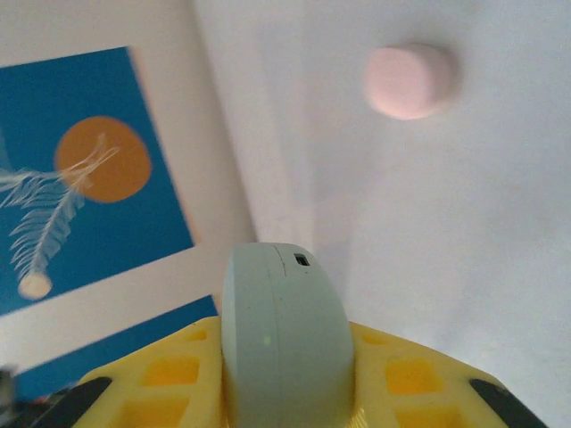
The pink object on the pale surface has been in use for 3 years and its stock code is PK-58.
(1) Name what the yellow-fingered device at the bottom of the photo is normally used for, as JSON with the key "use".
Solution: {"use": "gripping and moving objects"}
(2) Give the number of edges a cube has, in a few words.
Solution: 12 edges
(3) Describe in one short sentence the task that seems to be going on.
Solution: The gripper seems to be picking up or placing a small object on a pale surface.
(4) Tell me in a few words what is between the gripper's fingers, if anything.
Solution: a pale green rounded case
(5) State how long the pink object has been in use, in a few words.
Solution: 3 years
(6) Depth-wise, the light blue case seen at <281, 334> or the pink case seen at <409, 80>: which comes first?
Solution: The light blue case, by the look of it.
